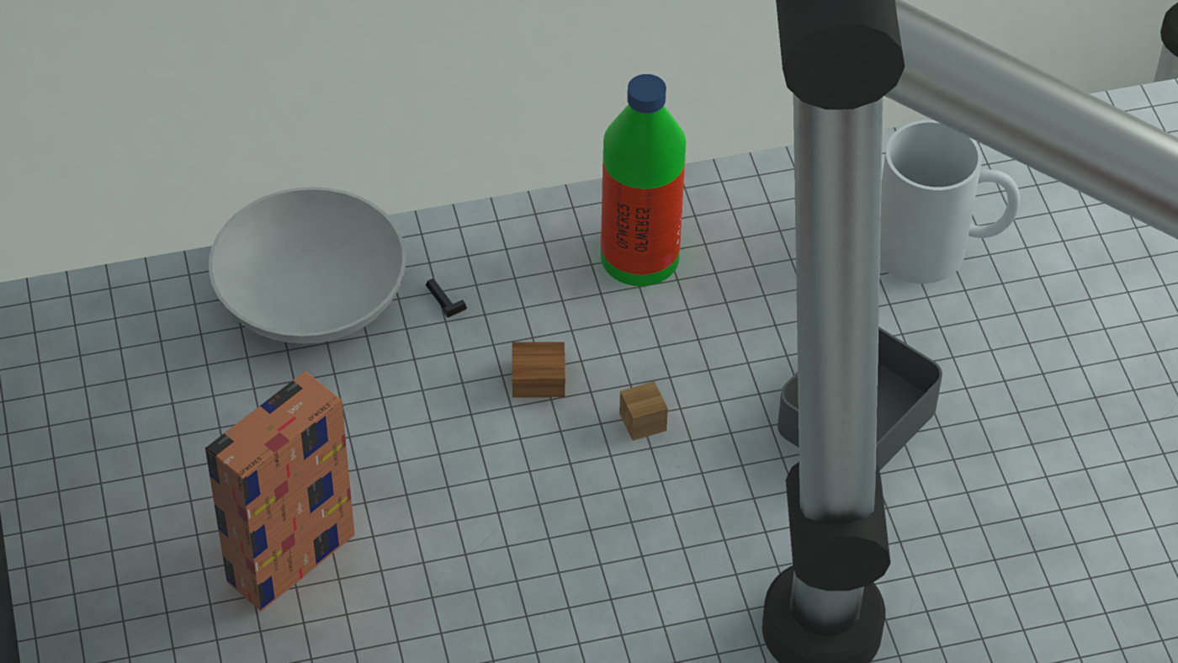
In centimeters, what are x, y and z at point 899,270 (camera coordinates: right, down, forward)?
(25.6, -5.0, 222.8)

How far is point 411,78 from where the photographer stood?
11.931 feet

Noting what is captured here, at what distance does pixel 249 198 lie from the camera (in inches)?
137.62

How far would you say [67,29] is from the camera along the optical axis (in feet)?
12.098

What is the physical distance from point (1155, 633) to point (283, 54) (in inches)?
76.36

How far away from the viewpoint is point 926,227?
2.180 meters

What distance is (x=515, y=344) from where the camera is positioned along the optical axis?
2156mm

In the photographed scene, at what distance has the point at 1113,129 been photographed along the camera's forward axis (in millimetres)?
1536

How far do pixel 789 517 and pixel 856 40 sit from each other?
508 millimetres

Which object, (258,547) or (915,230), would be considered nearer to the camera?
(258,547)

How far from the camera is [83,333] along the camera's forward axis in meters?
2.189

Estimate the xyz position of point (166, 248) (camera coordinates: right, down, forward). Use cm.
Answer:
(-53.7, -10.5, 344.0)

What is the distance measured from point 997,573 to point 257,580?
1.827 feet

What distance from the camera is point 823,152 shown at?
157.7cm

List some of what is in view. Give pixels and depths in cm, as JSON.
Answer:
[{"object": "bottle", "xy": [642, 188], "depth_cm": 213.5}, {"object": "mug", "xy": [933, 201], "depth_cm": 215.5}]

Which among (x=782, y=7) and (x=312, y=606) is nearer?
(x=782, y=7)

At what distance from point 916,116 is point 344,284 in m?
1.543
